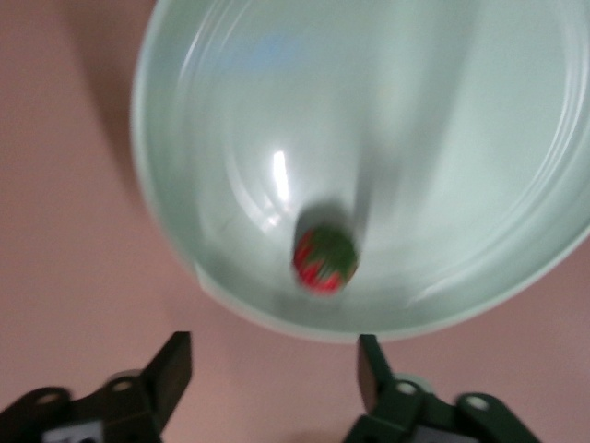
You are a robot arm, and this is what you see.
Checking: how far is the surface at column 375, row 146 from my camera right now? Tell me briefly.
Roughly 0.159 metres.

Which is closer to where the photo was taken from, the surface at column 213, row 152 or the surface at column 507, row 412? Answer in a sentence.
The surface at column 507, row 412 sits closer.

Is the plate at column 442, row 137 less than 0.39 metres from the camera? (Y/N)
Y.

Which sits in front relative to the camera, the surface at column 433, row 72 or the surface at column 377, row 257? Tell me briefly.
Should be the surface at column 433, row 72.

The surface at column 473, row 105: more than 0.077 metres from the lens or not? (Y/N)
Y.

